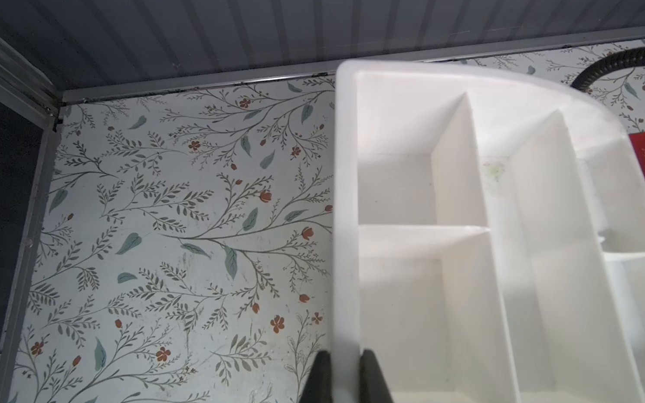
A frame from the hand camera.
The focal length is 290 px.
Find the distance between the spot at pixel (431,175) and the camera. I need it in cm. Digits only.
18.3
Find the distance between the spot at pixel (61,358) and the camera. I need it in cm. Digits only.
34.9
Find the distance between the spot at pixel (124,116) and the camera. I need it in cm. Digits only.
45.1
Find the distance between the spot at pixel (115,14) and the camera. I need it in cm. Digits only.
39.7
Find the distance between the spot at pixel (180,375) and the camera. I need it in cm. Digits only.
33.6
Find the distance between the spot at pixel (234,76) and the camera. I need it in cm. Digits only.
47.2
